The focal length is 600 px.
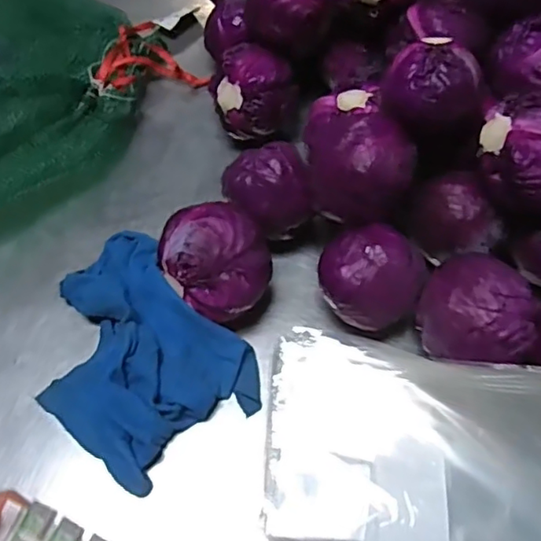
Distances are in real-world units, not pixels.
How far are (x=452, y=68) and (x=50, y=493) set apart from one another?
55.7cm

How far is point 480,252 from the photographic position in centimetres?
59.9

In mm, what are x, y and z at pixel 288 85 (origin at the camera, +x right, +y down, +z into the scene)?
(23, -227, 726)

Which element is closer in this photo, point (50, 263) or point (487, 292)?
point (487, 292)

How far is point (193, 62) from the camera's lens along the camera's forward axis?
2.899 feet

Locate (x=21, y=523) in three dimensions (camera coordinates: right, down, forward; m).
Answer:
(-0.153, 0.155, 0.370)

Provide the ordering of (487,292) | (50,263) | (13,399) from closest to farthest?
1. (487,292)
2. (13,399)
3. (50,263)

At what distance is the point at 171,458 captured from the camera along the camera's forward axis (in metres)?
0.603

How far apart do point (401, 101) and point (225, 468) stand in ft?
1.293

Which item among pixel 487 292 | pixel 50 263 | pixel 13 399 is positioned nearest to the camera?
pixel 487 292

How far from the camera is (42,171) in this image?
72.7 centimetres

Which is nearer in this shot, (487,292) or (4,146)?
(487,292)

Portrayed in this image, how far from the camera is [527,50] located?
616 mm

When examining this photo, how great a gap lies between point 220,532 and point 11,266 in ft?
1.322

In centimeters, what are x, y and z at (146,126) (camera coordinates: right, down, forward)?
(-17.3, -20.1, 82.7)

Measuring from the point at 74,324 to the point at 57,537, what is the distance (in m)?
0.336

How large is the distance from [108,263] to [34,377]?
14.7 cm

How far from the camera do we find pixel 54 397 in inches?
24.77

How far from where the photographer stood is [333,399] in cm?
59.3

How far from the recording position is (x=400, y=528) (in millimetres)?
537

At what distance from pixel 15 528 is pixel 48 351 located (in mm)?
318

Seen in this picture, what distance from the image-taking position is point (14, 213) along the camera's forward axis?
29.04 inches
